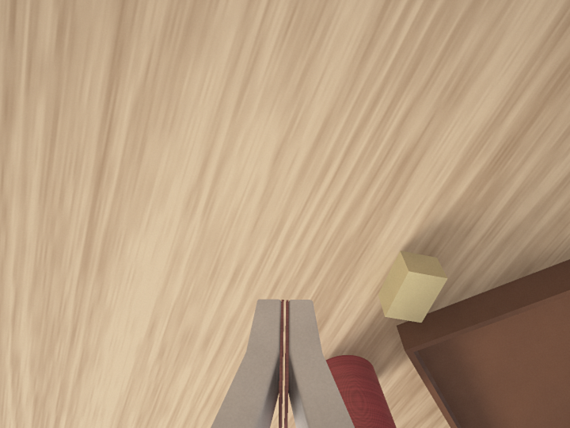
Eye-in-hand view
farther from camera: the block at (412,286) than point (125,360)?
No.
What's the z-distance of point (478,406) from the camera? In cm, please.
35.6 cm.
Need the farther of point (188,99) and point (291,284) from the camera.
Point (291,284).
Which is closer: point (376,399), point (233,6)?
Point (233,6).
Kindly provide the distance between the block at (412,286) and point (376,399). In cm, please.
8.9 cm.
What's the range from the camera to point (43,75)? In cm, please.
20.4 cm.
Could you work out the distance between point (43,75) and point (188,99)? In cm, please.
6.8 cm.
